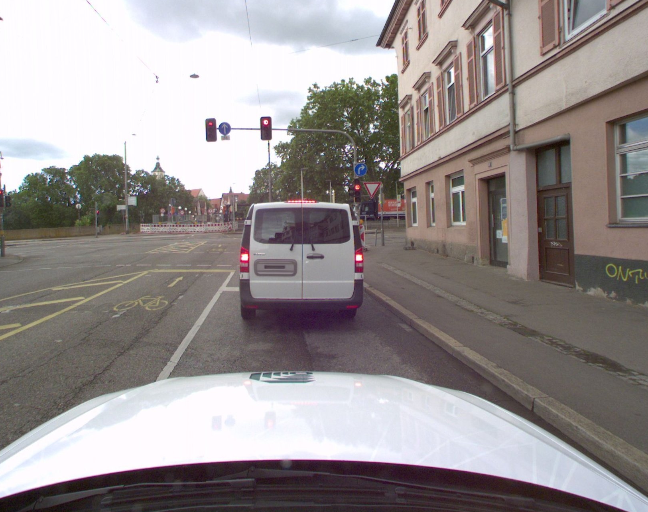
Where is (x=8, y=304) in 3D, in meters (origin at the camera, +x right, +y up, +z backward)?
(-6.13, -0.95, -6.87)

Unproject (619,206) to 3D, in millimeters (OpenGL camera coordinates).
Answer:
(5104, 897, -7476)

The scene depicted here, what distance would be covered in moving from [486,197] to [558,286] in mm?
3810

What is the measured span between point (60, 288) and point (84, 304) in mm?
2245

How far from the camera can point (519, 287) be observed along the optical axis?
8.78m

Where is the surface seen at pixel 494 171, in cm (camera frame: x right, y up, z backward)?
(449, 229, -1096)

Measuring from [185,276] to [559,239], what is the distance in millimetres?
9053

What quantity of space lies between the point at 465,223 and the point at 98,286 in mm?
11177

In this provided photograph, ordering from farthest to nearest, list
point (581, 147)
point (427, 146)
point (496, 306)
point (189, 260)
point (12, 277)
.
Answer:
point (427, 146) > point (189, 260) > point (12, 277) > point (581, 147) > point (496, 306)

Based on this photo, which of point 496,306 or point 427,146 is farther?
point 427,146

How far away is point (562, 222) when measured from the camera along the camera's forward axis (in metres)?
9.12

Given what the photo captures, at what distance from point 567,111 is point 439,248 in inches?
301

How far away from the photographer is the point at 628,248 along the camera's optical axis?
23.6 ft

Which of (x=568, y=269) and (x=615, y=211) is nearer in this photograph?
(x=615, y=211)

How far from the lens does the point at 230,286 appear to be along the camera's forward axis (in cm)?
916

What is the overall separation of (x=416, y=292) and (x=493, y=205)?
16.6 ft

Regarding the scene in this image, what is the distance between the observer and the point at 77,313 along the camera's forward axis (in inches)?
246

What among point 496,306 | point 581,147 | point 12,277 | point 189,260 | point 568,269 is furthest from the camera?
point 189,260

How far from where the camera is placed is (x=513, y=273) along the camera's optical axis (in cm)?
1031

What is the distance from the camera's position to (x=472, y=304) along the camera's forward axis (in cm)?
739

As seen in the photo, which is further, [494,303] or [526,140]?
[526,140]

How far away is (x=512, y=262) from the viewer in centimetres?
1035

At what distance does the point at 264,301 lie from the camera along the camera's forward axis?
5.46 meters
